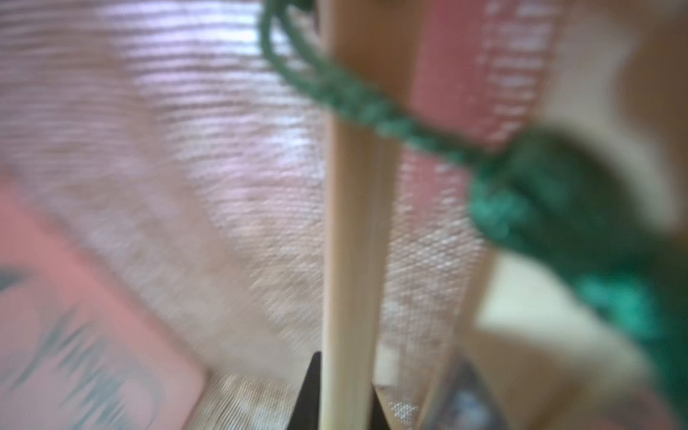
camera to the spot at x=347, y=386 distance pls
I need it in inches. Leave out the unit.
2.5

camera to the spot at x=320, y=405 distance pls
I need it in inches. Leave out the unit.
2.6

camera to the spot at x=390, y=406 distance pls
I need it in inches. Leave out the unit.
7.3

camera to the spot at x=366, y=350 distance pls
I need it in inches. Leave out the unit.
2.5

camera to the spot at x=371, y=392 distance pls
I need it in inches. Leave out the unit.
2.6

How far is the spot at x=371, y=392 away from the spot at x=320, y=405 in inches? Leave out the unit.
0.6

